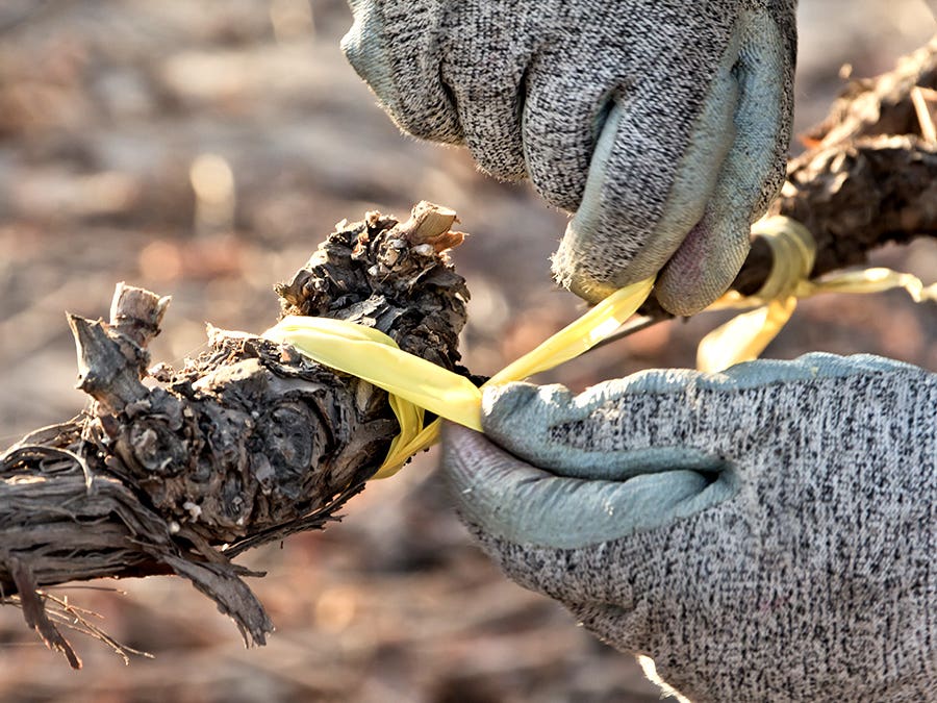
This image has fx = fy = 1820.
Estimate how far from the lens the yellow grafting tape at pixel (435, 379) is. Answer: ~49.3 centimeters
